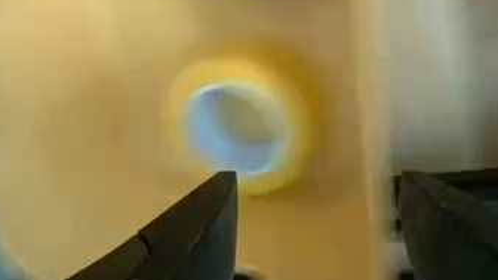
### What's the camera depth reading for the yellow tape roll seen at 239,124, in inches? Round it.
8

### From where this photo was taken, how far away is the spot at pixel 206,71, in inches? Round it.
8

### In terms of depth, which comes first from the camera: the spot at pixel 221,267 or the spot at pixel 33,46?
spot at pixel 221,267

